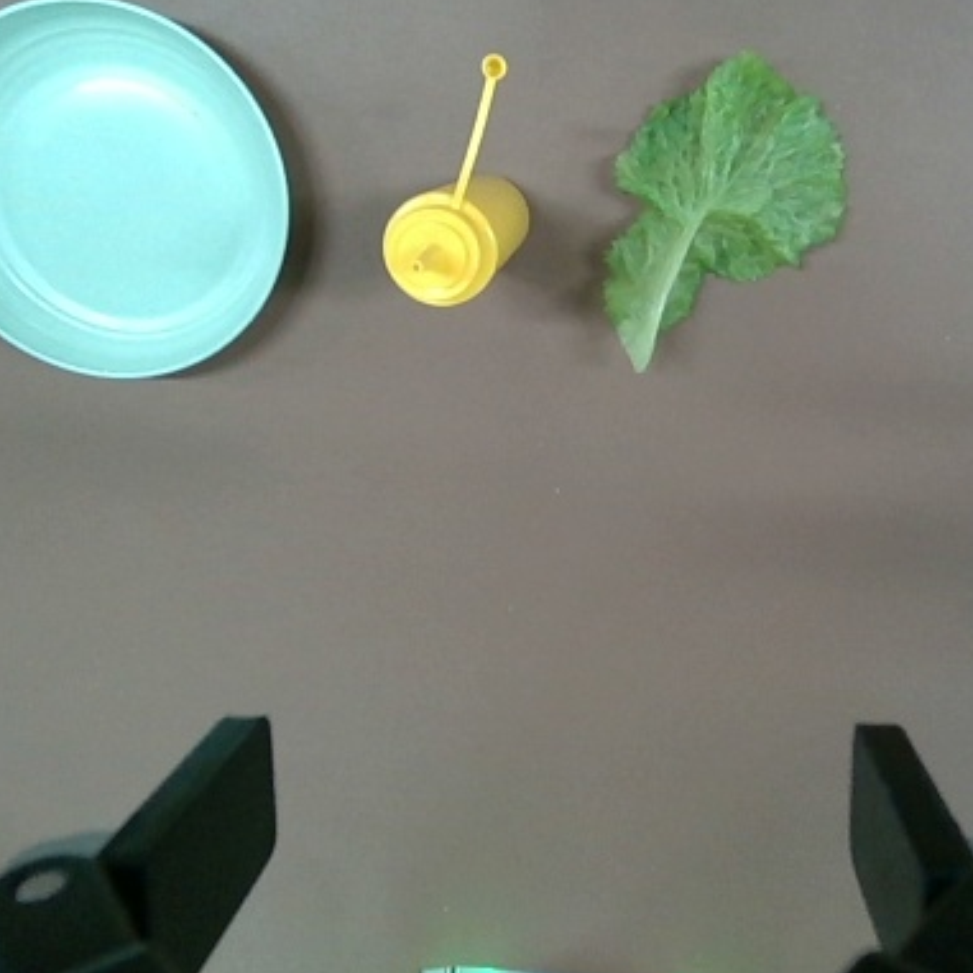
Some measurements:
Query: If the yellow squeeze bottle seen at (x=453, y=236) and the green lettuce leaf seen at (x=736, y=167) exchange spots in this image, where does the yellow squeeze bottle seen at (x=453, y=236) sit relative to the green lettuce leaf seen at (x=736, y=167), right or left?
Result: Right.
Query: For someone facing the camera, would it be right to tell them the green lettuce leaf seen at (x=736, y=167) is on their left compared to the yellow squeeze bottle seen at (x=453, y=236)?
Result: Yes.
